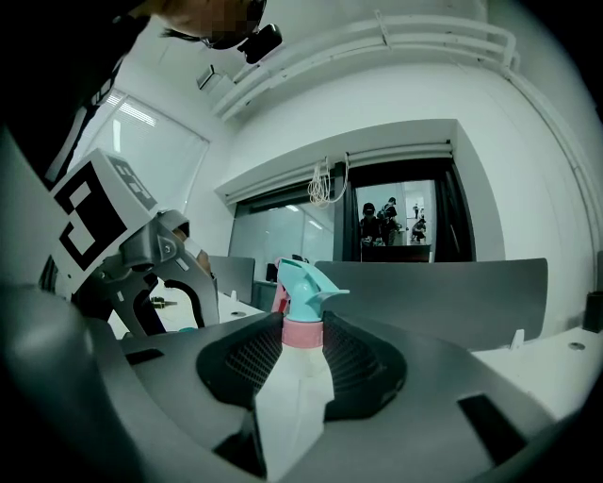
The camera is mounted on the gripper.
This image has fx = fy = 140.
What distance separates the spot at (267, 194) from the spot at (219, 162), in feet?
2.4
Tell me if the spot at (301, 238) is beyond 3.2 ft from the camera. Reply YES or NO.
YES
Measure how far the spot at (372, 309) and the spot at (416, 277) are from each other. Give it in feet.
0.5
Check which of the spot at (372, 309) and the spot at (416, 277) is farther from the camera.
spot at (372, 309)
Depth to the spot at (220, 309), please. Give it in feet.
1.8
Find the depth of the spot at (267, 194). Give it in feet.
5.0
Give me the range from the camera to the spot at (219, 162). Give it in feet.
4.7
